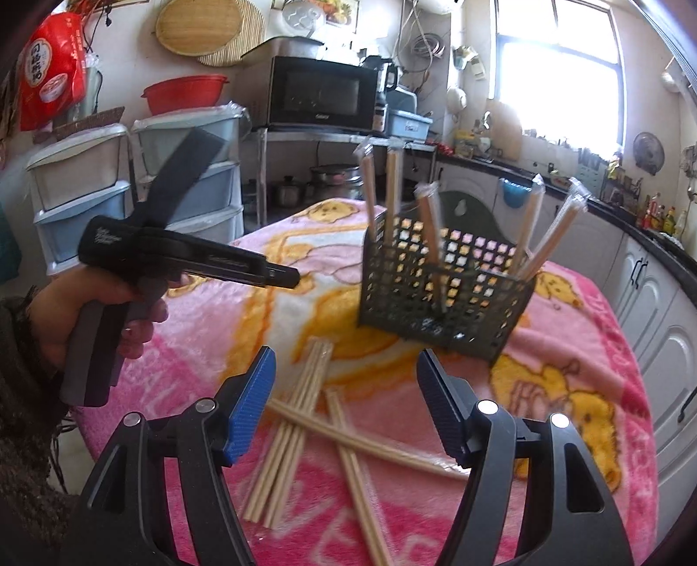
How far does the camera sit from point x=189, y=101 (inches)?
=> 21.7
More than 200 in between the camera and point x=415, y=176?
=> no
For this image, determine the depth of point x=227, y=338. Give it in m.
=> 0.273
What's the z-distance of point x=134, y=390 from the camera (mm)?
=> 187
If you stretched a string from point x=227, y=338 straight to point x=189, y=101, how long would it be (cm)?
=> 73.6
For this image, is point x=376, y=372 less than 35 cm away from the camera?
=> yes
